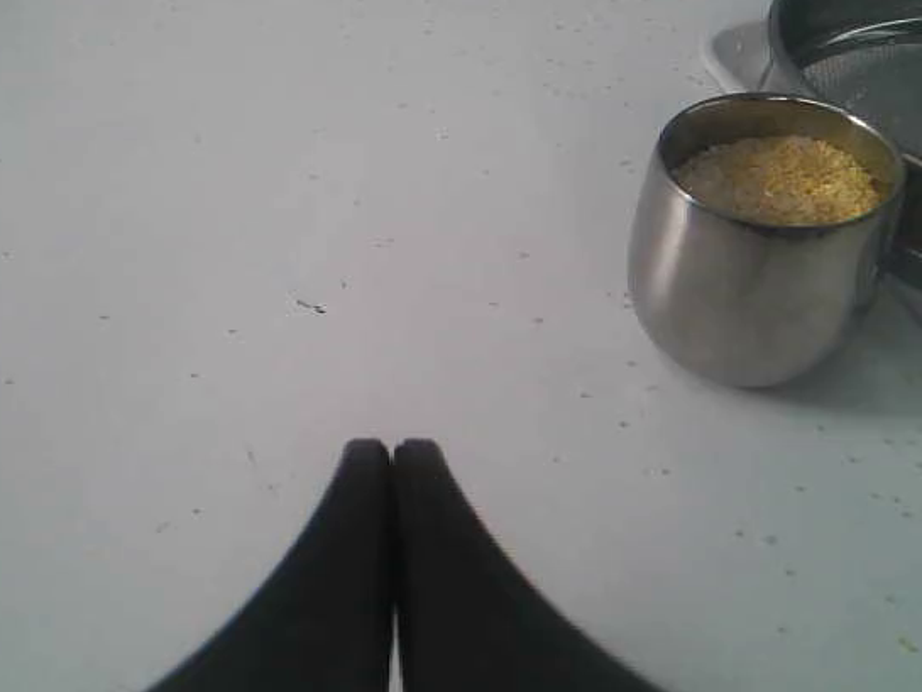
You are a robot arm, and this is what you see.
The distance separating the cup from the fingertips is 6.3 in.
